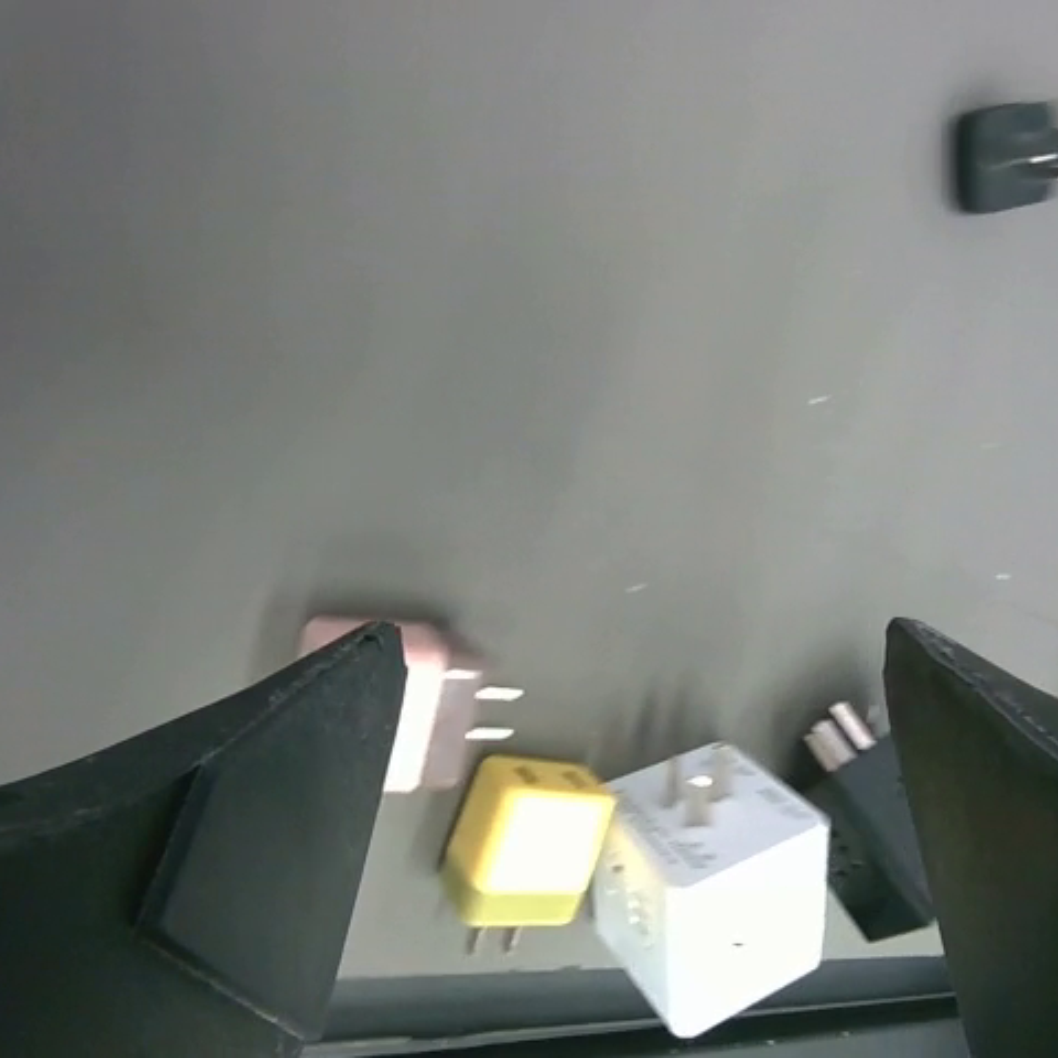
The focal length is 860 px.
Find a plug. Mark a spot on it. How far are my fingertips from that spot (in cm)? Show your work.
Where the fingertips would meet: at (640, 641), depth: about 14.9 cm
Plug: at (708, 880), depth: about 25.1 cm
Ahead = object depth - fingertip depth = 25.1 - 14.9 = 10.2 cm
Right of the fingertips: about 2.1 cm
Down from the fingertips: about 8.3 cm
Distance = sqrt(ahead^2 + right^2 + down^2) = sqrt(10.2^2 + 2.1^2 + 8.3^2) = 13.3 cm
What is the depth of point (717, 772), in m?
0.29
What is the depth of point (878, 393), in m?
0.32
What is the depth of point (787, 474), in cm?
30.5
